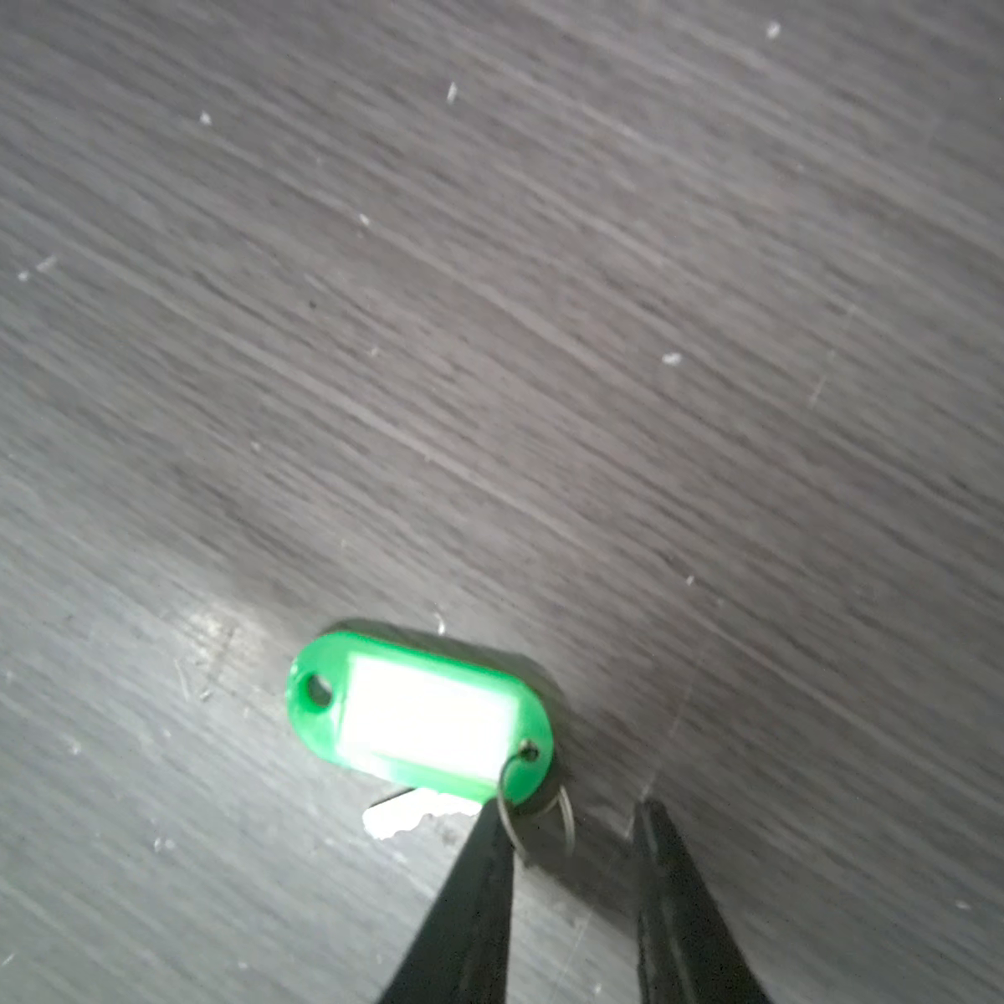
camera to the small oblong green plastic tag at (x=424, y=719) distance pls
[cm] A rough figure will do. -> around 10cm
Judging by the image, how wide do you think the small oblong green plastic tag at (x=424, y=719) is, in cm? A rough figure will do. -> around 2cm
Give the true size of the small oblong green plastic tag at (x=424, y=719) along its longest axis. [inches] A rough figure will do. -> around 2in
